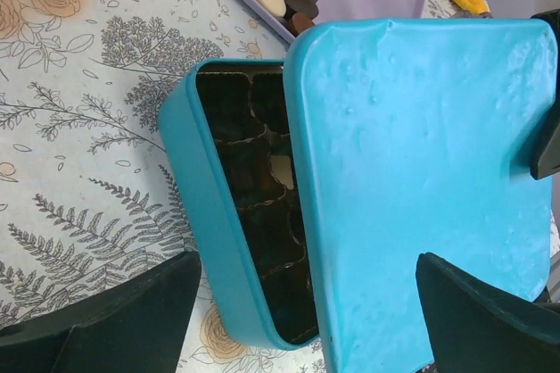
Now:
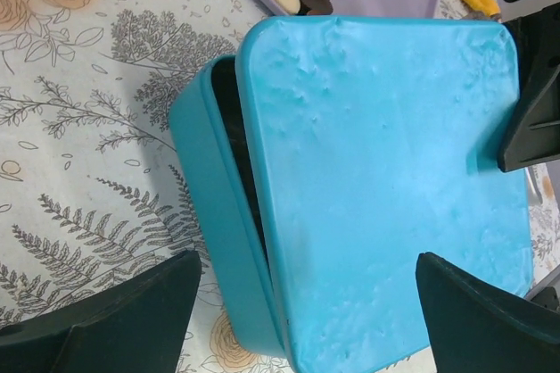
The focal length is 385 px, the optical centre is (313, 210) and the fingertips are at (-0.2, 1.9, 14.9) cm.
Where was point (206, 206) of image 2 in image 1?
[196, 204]
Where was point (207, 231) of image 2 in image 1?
[196, 228]
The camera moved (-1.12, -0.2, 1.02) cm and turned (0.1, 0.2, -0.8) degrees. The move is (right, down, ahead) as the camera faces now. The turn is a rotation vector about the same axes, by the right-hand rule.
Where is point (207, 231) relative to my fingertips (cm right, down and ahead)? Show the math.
Match in image 1: (196, 228)
Lens distortion: small
Corrected for the turn = (196, 228) rotated by (-0.1, -0.2, 0.8) degrees = (194, 227)
Parallax in x = 194 − 207 = -13 px
Pixels from centre = 194 − 313 = -119 px
Depth = (focal length × move right − pixels from centre × move ahead) ÷ parallax = (385 × (-1.12) − (-119) × 1.02) ÷ (-13) = (-431.2 − (-121.38)) ÷ (-13) = -309.82 ÷ (-13) = 23.8 cm
Right of the camera = (x − centre x) × depth ÷ focal length = (207 − 313) × 23.8 ÷ 385 = -6.6 cm
Down from the camera = (y − centre y) × depth ÷ focal length = (231 − 210) × 23.8 ÷ 385 = 1.3 cm
From the fingertips = (right, down, depth) − fingertips = (-6.6, 1.3, 23.8) − (-0.2, 1.9, 14.9) = (-6.4, -0.6, 8.9) cm
Between the fingers? no
